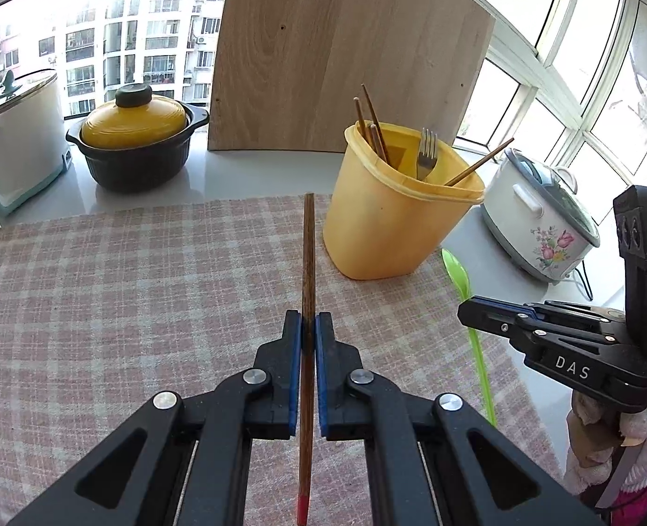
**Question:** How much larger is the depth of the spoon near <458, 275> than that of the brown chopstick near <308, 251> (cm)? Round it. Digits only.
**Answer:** 4

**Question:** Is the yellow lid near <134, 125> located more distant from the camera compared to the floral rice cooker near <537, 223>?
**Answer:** No

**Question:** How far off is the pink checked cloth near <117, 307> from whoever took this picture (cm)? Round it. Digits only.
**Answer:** 21

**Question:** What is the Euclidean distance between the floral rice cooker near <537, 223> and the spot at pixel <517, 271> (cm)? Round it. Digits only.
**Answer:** 10

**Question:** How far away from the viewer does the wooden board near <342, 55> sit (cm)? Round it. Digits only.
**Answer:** 37

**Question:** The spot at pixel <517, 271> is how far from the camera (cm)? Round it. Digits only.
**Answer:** 45

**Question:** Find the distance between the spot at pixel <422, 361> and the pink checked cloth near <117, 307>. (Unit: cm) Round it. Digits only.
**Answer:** 30

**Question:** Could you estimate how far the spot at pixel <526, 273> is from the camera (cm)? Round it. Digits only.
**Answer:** 45

